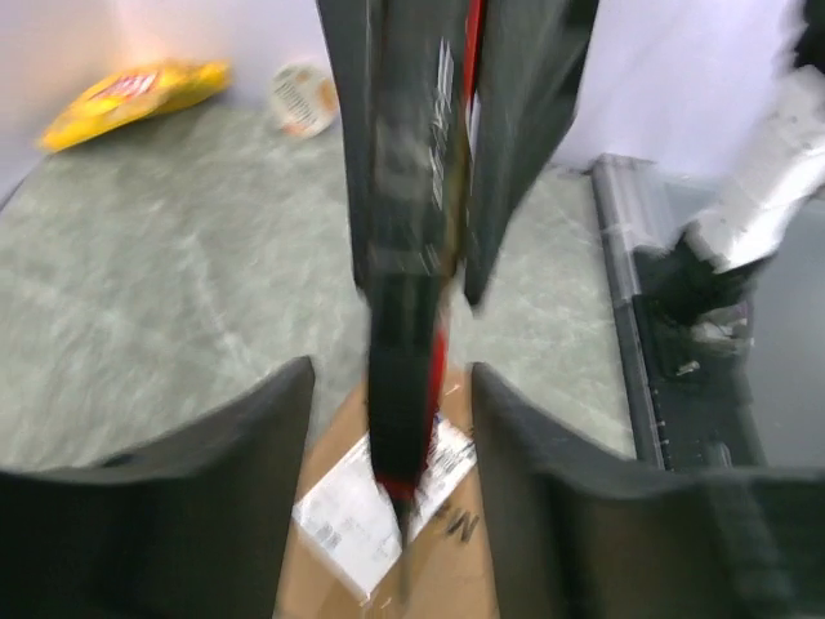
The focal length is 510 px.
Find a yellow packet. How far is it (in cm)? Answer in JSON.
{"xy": [164, 87], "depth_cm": 60.4}
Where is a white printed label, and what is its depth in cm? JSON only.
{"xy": [344, 516], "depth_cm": 34.6}
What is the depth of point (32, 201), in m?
0.563
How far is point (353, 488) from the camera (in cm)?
35.7
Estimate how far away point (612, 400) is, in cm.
55.5
